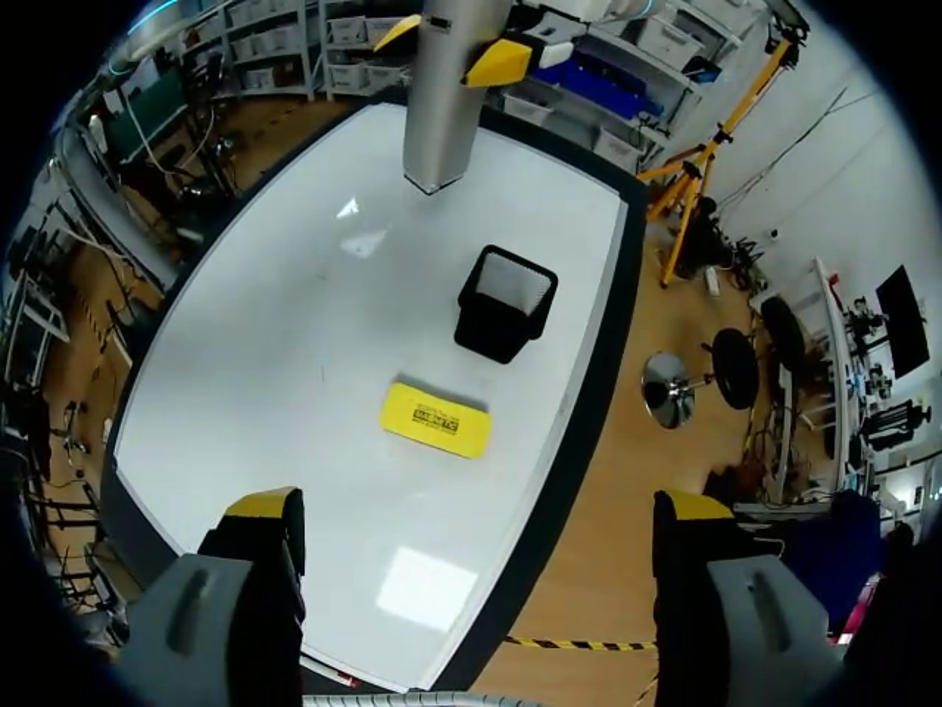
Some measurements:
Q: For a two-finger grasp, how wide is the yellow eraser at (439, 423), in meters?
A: 0.046 m
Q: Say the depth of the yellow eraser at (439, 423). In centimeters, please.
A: Around 30.2 cm.
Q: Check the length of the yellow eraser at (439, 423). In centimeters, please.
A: Roughly 10.9 cm.
